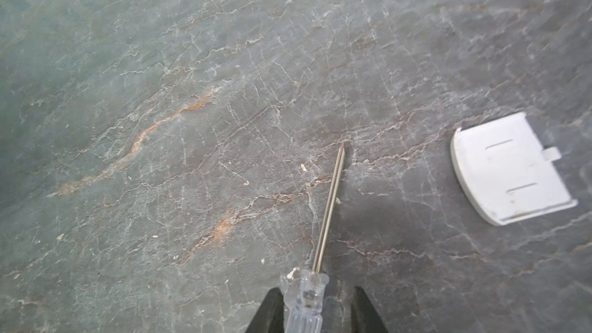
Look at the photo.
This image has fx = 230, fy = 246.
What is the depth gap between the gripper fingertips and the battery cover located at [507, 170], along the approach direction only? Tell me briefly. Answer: About 41 millimeters, forward only.
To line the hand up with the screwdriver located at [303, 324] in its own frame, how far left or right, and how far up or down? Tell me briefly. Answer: Go 6 millimeters to the left and 33 millimeters down.
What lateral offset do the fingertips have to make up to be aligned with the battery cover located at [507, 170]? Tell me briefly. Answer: Probably 98 millimeters to the right.
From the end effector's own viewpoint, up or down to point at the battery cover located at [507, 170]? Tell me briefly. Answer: Up, in the image.
